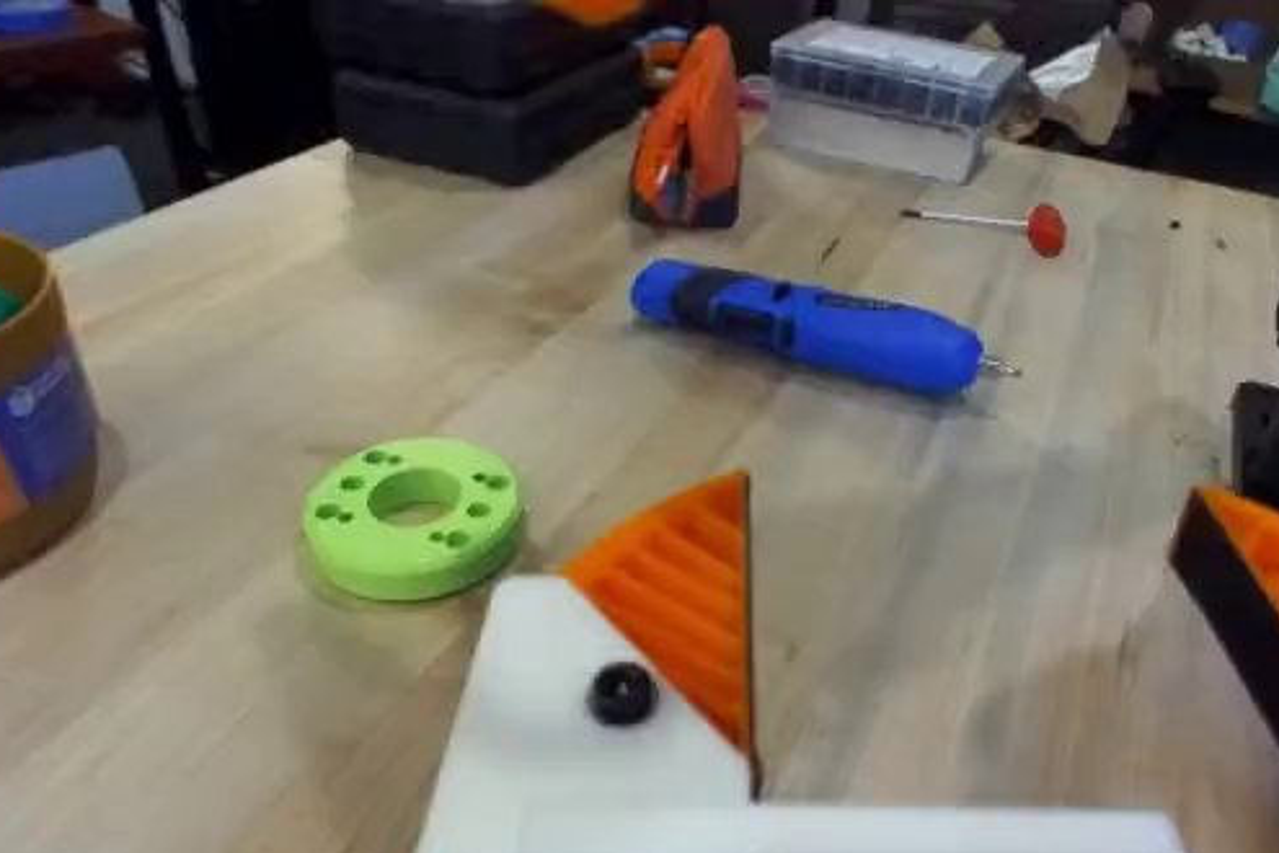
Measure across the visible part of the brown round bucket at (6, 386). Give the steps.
Actual span ≈ 13.6 cm
Opposite edges: (10, 239), (10, 567)
Apparent span = 567 - 239 = 328 px
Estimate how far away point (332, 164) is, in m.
0.727
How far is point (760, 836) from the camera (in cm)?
9.9
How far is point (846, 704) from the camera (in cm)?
35.5
